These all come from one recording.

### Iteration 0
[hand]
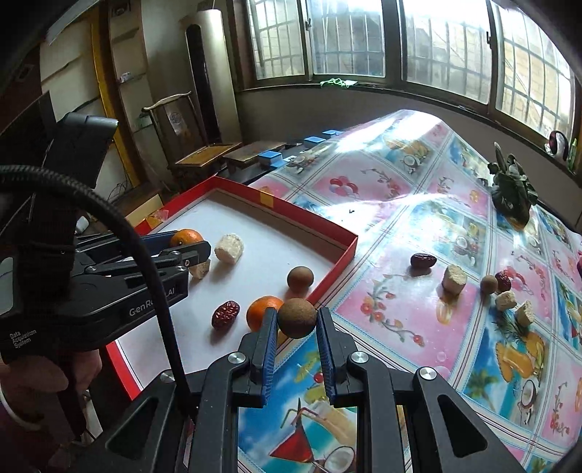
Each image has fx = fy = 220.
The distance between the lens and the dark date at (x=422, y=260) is 8.6 inches.
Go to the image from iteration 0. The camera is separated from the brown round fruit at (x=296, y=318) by 4.6 inches.

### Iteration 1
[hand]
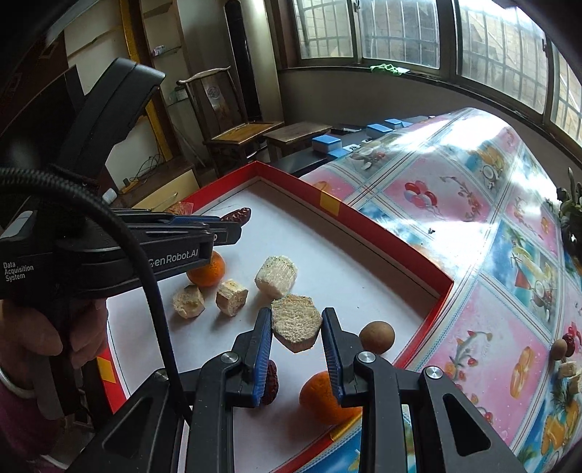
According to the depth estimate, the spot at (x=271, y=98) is 57.5 inches from the camera.

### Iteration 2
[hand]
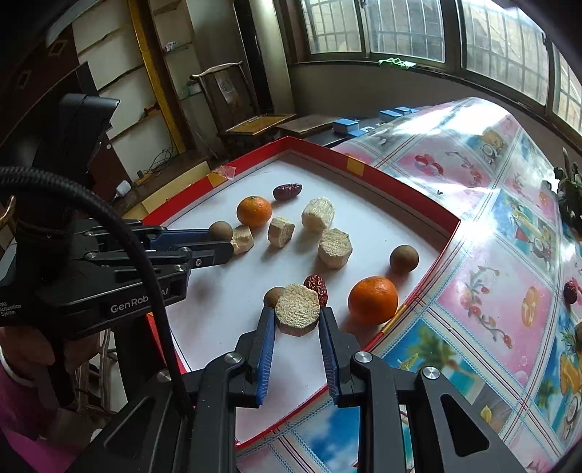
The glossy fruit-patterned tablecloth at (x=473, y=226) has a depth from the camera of 7.7 inches.
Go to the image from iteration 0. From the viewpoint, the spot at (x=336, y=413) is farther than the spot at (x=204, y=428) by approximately 3.7 inches.
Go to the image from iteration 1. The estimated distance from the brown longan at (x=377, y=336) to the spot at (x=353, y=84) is 61.4 inches.
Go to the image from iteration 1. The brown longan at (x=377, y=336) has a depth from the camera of 5.2 inches.
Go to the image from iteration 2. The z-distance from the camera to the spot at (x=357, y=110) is 51.2 inches.
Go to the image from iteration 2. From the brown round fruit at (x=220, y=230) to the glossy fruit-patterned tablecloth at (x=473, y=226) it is 10.6 inches.
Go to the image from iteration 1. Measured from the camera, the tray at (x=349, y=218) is 8.0 inches away.
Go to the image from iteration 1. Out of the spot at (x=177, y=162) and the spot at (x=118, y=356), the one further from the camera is the spot at (x=177, y=162).
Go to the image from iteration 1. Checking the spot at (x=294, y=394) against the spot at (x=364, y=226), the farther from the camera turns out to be the spot at (x=364, y=226).
